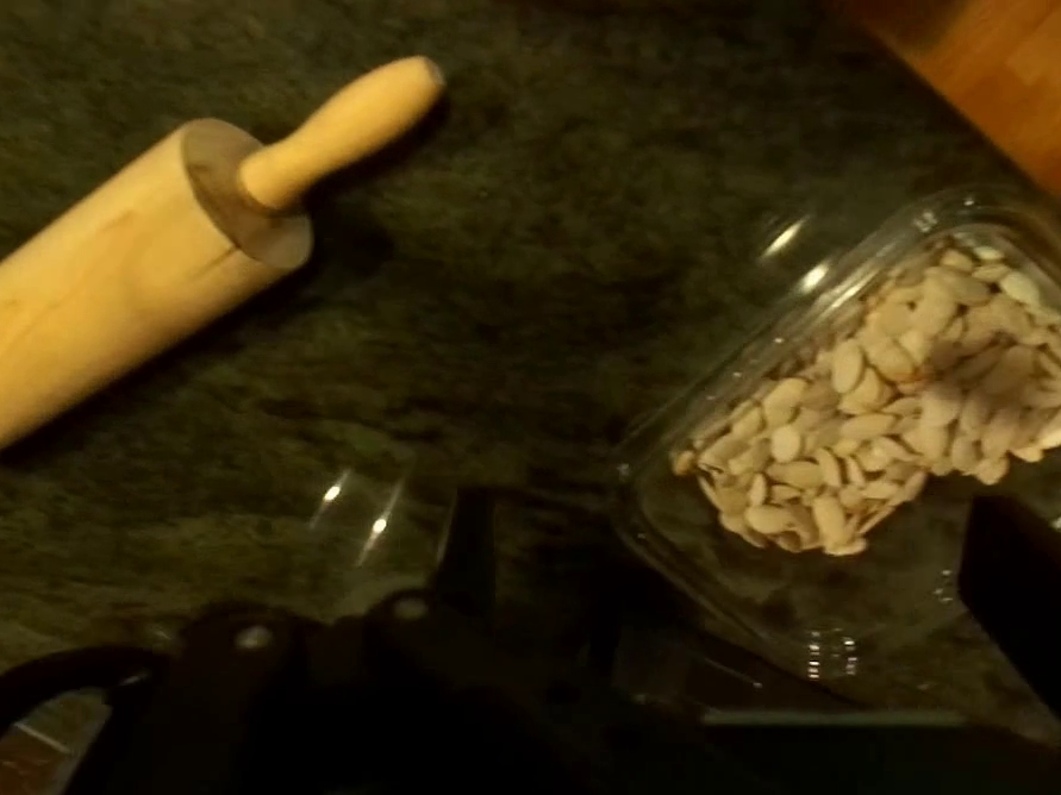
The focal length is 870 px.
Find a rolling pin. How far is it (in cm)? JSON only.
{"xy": [185, 236], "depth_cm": 30.6}
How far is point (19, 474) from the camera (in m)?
0.465
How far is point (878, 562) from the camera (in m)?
0.411
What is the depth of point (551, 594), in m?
0.456
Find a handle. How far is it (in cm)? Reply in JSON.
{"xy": [386, 99], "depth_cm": 29.2}
